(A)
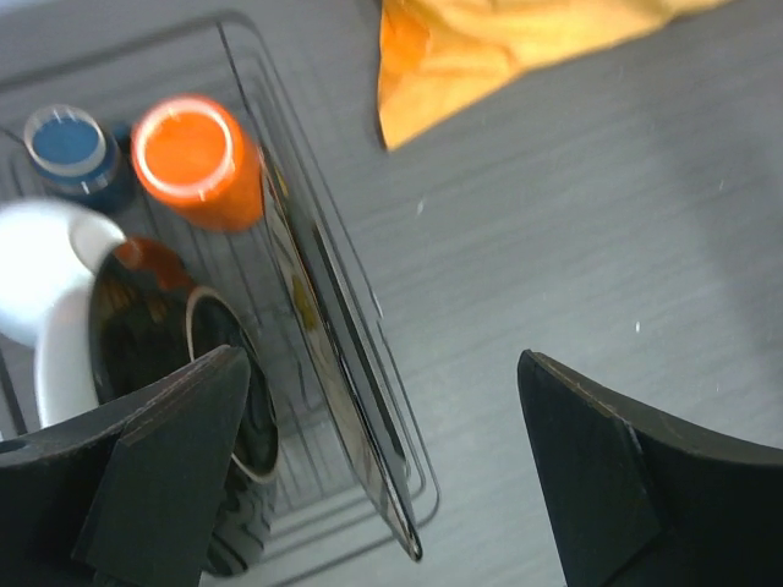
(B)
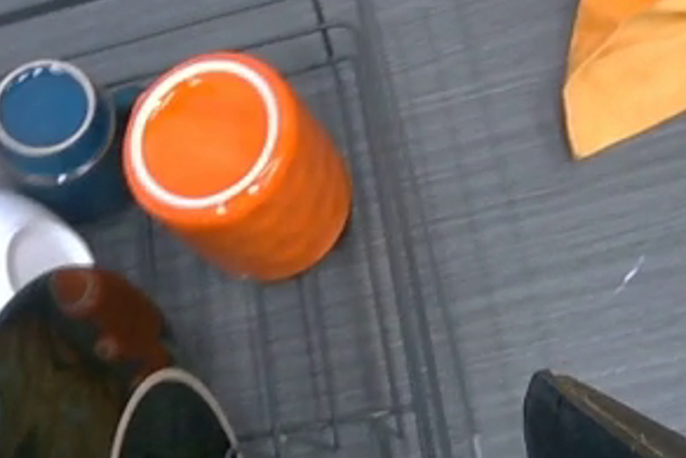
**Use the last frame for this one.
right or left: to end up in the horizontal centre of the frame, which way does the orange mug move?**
right

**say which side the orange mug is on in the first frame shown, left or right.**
left

